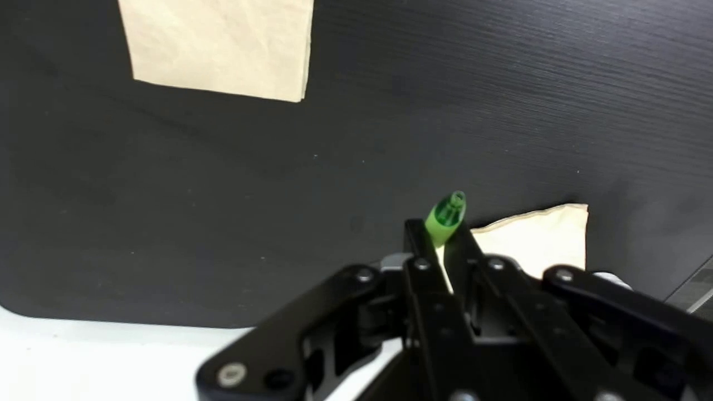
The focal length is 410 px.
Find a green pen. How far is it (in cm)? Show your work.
Pixel: (445, 219)
Opposite edges: (433, 207), (458, 227)
Apparent span = √((458 - 433)² + (227 - 207)²) = 32 px
Actual span ≈ 1.2 cm
Distance = focal length · actual span / apparent span = 410 · 1.2 / 32 = 15.4 cm
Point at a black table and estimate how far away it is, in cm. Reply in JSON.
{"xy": [212, 195], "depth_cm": 31.9}
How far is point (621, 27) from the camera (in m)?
0.267
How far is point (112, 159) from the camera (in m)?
0.291
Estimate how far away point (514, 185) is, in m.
0.342
